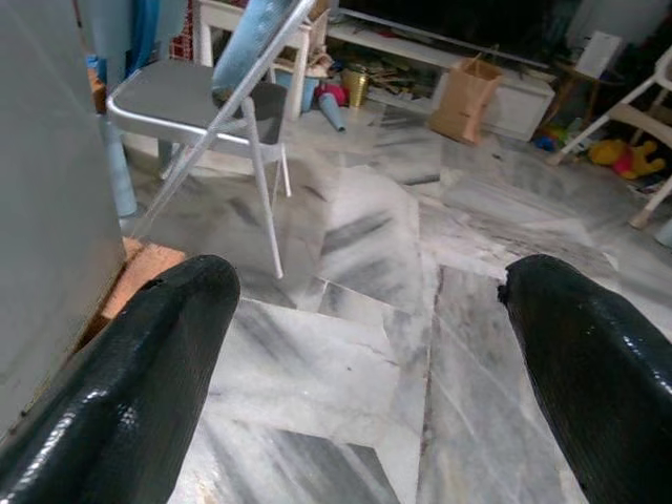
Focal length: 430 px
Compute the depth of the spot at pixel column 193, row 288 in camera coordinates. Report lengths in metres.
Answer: Approximately 0.079 m.
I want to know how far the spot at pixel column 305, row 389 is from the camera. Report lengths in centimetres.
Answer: Approximately 95.5 cm.
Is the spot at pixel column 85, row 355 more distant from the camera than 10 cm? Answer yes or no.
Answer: No.
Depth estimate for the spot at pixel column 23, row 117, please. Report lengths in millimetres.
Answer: Approximately 492 mm.
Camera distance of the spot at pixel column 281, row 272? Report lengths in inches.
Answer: Approximately 46.3 in.
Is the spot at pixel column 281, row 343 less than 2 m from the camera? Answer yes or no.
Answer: Yes.
